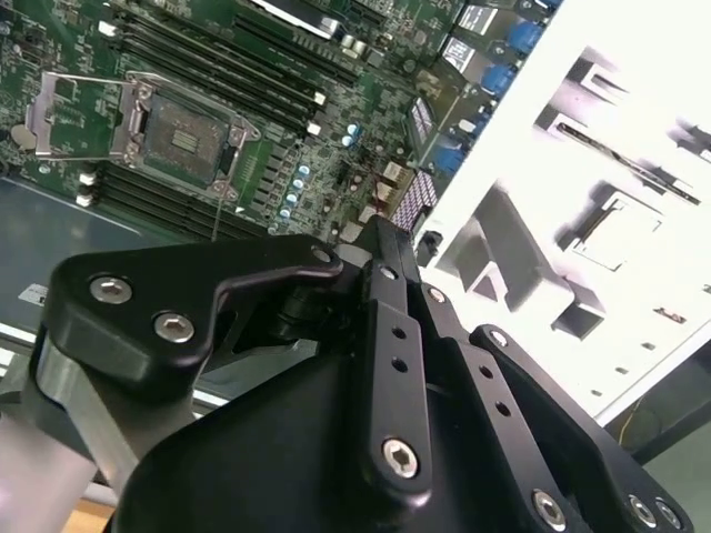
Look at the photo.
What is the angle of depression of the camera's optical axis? Approx. 57°.
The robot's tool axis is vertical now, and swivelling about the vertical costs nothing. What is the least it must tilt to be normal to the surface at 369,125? Approx. 2°.
